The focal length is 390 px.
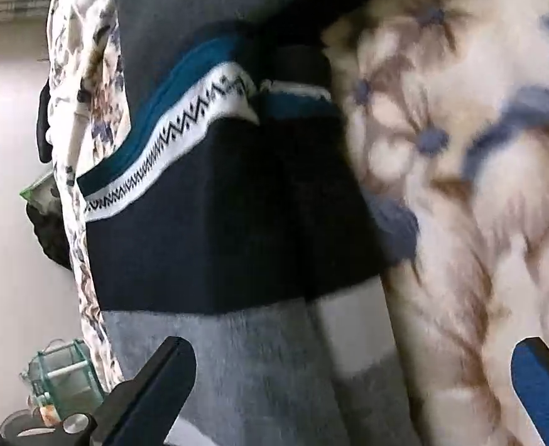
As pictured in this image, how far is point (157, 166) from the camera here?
20.7 centimetres

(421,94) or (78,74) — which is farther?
(78,74)

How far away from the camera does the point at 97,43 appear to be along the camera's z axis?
38.8cm

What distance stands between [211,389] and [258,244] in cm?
8.0

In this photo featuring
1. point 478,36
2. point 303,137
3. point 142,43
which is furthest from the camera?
point 142,43

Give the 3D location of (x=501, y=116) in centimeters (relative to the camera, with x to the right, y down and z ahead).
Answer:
(8.4, -4.1, 12.3)

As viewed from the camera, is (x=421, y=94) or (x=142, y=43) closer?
(x=421, y=94)

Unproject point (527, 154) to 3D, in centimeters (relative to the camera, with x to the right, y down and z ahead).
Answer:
(9.1, -2.6, 11.8)

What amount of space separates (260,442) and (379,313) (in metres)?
0.083

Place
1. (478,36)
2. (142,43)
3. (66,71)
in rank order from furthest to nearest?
(66,71)
(142,43)
(478,36)

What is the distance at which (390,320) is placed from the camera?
0.574 feet

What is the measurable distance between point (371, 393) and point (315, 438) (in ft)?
0.108

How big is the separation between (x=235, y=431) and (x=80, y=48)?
1.715ft

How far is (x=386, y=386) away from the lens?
0.160 meters

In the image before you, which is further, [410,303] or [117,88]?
[117,88]

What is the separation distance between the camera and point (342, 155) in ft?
0.593

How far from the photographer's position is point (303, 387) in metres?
0.148

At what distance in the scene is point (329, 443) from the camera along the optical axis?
0.477ft

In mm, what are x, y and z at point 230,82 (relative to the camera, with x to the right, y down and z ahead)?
(-21, -61, 163)

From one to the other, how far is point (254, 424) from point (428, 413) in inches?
3.38

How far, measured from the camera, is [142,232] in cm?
22.4

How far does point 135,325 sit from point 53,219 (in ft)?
4.169

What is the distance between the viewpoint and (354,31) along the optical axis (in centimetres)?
17.1
